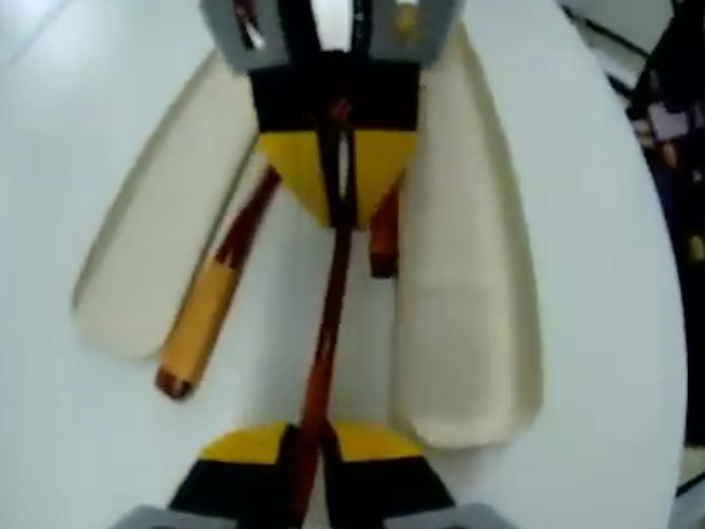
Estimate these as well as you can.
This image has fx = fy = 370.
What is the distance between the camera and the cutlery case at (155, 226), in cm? about 14.1cm
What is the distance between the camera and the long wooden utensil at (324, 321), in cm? about 12.8cm
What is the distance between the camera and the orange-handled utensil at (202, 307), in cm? about 12.4cm
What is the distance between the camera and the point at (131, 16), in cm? about 21.0cm
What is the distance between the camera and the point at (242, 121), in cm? about 16.5cm
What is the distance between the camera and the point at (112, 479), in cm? about 10.0cm
